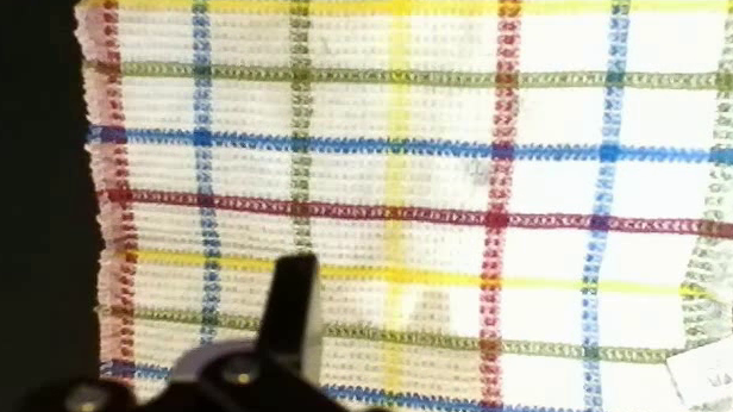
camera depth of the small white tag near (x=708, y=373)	35 cm.
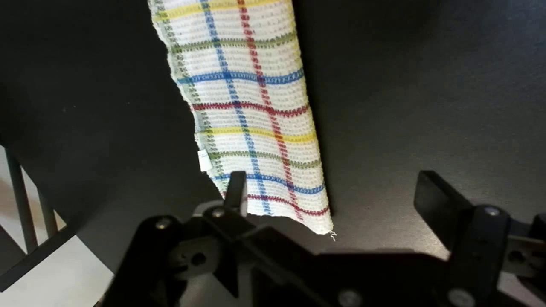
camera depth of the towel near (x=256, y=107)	29 cm.
